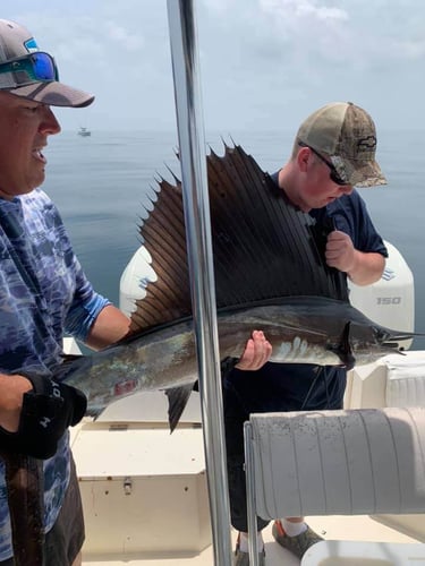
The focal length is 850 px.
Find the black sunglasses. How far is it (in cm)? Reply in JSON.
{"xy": [329, 164], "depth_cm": 215.9}
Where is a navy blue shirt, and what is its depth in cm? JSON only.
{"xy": [303, 376], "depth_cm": 231.3}
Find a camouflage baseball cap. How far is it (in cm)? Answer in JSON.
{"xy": [345, 142], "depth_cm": 215.9}
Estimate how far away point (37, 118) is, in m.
1.787
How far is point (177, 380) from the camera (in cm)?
200.2
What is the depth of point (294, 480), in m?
2.012
